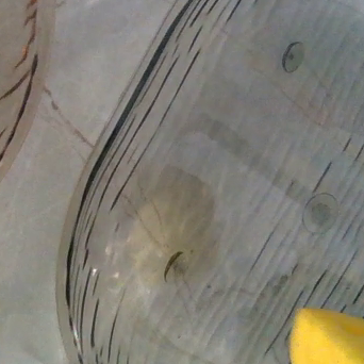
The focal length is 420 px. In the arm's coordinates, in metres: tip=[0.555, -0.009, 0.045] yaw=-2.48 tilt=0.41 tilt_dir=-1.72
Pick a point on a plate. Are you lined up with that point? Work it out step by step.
Plate: at (280, 183)
Spot straight below the gripper: (116, 294)
Gap right in the picture ≈ 0.046 m
Gap up in the picture ≈ 0.027 m
Picture right, in the arm's axes = (cos(yaw), sin(yaw)) = (cos(-2.48), sin(-2.48)) = (-0.789, -0.614)
Picture up, in the arm's axes = (-sin(yaw), cos(yaw)) = (0.614, -0.789)
Move = gap right × picture right + gap up × picture up = 0.046 × (-0.789, -0.614) + 0.027 × (0.614, -0.789) = (-0.020, -0.050) m
New position = tip + move = (0.555, -0.009) + (-0.020, -0.050) = (0.535, -0.059) m
Distance to move = √((-0.020)² + (-0.050)²) = 0.054 m
Lined up (within 0.02 m)? 0.054 ≥ 0.02, so no
